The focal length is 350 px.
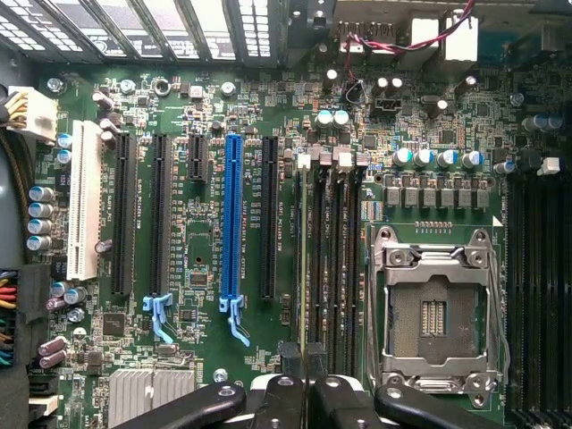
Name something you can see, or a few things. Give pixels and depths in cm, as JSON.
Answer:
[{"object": "CPU socket", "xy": [433, 308], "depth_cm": 20.1}]

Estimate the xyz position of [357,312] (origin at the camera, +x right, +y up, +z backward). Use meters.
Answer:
(0.041, -0.053, -0.200)

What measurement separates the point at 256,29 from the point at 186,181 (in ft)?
0.292

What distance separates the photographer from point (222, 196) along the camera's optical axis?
0.667 feet

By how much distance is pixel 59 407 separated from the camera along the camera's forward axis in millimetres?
197

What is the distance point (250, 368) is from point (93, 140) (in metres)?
0.156

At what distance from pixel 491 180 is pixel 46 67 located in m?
0.270

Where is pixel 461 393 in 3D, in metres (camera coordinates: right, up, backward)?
(0.102, -0.101, -0.202)

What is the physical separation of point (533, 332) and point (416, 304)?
0.070 meters

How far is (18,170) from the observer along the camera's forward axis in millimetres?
193

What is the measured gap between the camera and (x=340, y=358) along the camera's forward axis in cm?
19.9

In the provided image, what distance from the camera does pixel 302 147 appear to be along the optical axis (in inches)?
8.09

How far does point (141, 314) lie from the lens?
0.200 m

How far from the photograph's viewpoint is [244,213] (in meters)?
0.203

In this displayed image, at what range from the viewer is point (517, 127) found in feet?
0.684
